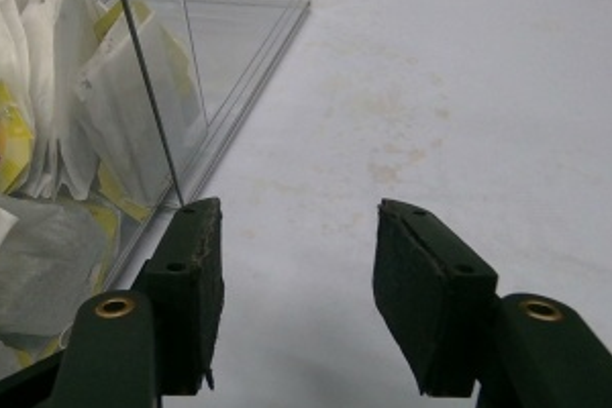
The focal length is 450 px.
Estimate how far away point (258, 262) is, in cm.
15.4
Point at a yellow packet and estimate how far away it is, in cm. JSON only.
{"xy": [13, 131], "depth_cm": 10.8}
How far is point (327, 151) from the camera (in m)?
0.189
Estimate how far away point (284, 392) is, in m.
0.124
